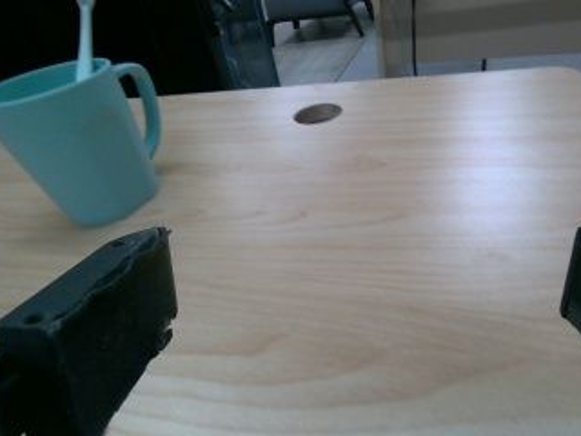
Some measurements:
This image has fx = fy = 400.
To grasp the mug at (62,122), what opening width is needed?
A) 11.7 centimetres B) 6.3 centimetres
A) 11.7 centimetres
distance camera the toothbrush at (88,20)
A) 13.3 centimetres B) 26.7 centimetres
B) 26.7 centimetres
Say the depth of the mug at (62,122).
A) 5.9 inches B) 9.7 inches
B) 9.7 inches
